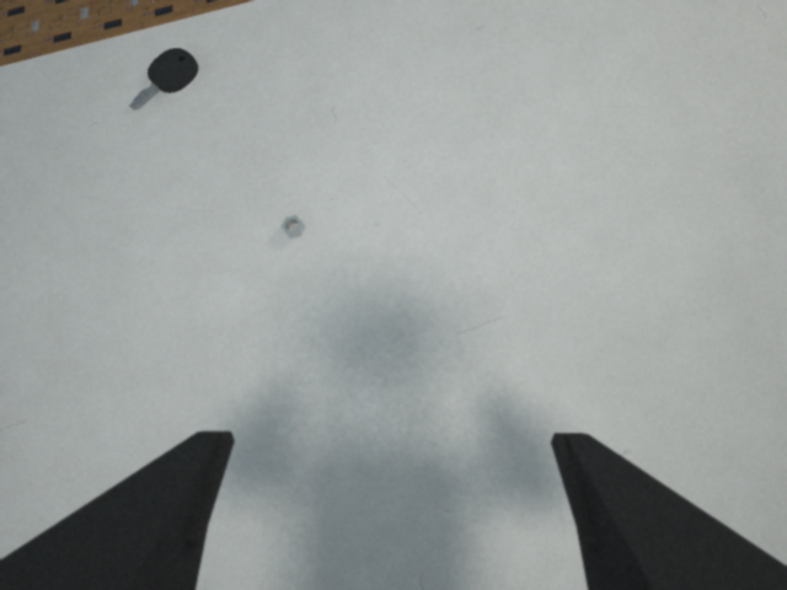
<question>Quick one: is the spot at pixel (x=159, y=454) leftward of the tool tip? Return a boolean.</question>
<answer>True</answer>
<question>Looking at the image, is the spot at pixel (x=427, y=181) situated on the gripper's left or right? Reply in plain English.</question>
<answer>The spot at pixel (x=427, y=181) lies to the gripper's right.</answer>
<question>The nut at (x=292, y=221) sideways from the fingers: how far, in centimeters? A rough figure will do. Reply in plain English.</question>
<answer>The lateral move that lines the hand up with the nut at (x=292, y=221) is 5 cm left.</answer>
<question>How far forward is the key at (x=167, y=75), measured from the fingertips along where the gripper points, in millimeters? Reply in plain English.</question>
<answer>The key at (x=167, y=75) lies ahead of the gripper tips, along the gripper axis, by 225 mm.</answer>
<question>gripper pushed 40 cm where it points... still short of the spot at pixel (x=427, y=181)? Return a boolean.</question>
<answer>False</answer>
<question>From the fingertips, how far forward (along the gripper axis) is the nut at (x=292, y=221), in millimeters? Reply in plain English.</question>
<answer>To be level with the nut at (x=292, y=221), the gripper must still advance 140 mm.</answer>
